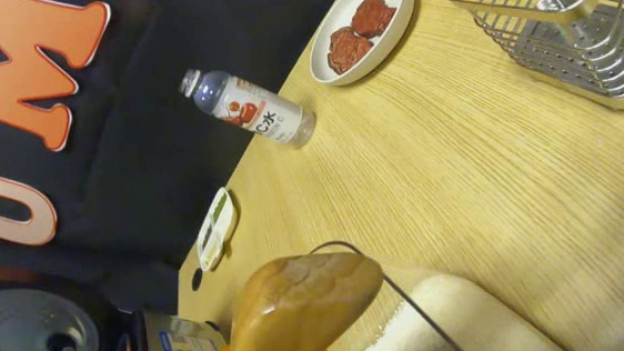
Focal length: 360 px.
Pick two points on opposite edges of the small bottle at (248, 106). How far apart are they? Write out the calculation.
Real span ≈ 18.0 cm
Edge pixels: (183, 79), (311, 132)
Span in pixels = √((311 - 183)² + (132 - 79)²) = 139 px
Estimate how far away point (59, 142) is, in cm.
66.0
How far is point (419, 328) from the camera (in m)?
0.20
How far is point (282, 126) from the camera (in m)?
0.45
